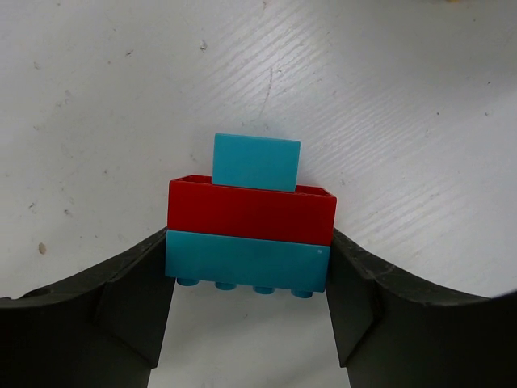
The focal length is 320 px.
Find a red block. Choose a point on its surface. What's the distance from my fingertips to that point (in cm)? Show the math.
Where the fingertips would meet: pixel (248, 233), depth ≈ 14.9 cm
Red block: pixel (299, 216), depth ≈ 12.0 cm
Forward = object depth - fingertip depth = 12.0 - 14.9 = -2.9 cm
Right of the fingertips ≈ 2.0 cm
Down from the fingertips ≈ -1.0 cm
Straight-line distance = sqrt(forward^2 + right^2 + down^2) = sqrt((-2.9)^2 + 2.0^2 + (-1.0)^2) = 3.7 cm
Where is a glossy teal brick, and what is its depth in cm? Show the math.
Position in the image: (250, 162)
Edges: (213, 158), (297, 166)
Size in the image = sqrt((297 - 213)^2 + (166 - 158)^2) = 84 px
Actual size ≈ 3.2 cm
Distance = focal length * actual size / size in the image = 320 * 3.2 / 84 = 12.2 cm
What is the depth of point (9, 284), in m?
0.17
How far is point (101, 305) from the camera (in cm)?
8.1
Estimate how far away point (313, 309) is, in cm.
15.8
